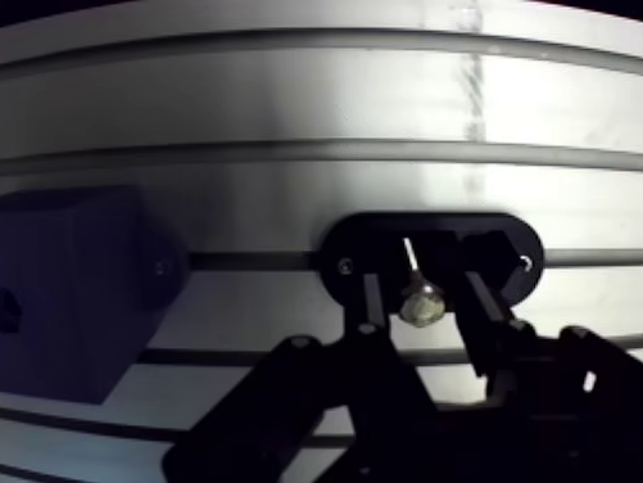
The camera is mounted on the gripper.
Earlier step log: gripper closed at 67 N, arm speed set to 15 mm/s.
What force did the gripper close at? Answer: The gripper closed at 67 N.
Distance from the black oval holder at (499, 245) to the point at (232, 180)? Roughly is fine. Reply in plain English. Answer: A straight line from the point at (232, 180) to the black oval holder at (499, 245) would be 121 mm long.
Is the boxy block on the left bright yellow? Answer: No, the block on the left is dark purple.
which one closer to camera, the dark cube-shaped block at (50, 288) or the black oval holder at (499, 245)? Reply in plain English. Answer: Between the dark cube-shaped block at (50, 288) and the black oval holder at (499, 245), the one that comes first in depth is the dark cube-shaped block.
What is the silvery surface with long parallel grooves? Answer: A slotted metal table
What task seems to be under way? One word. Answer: Insertion
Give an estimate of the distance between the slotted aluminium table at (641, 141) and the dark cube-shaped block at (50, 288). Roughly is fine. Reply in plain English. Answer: Measured in 3D, the distance from the slotted aluminium table at (641, 141) to the dark cube-shaped block at (50, 288) is 271 mm.
